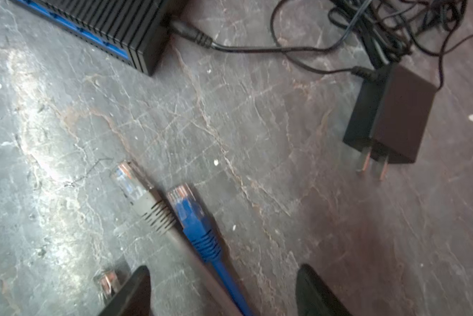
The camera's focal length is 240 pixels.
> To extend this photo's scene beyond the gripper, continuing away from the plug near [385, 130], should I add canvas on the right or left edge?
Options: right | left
left
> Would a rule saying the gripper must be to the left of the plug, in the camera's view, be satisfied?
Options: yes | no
yes
